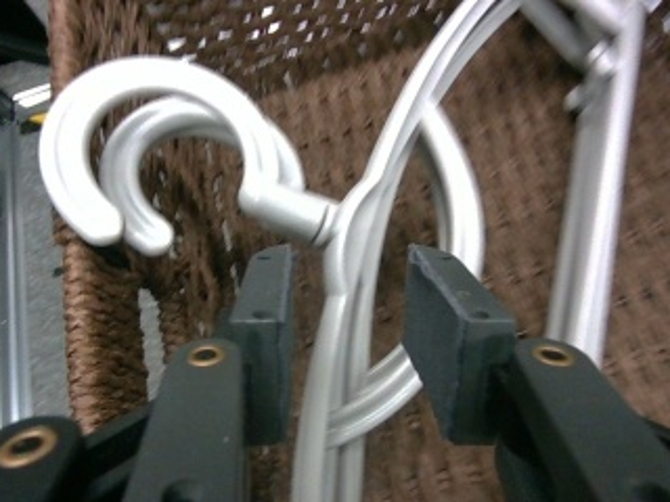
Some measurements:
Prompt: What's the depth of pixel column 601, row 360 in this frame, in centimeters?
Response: 19 cm

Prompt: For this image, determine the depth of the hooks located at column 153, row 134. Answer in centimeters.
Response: 14 cm

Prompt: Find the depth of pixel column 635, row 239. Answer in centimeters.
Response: 20 cm

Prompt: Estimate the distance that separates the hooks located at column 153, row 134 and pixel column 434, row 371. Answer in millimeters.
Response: 111 mm

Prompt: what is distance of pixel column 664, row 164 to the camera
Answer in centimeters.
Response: 21 cm

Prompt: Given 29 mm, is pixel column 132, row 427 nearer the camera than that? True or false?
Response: false

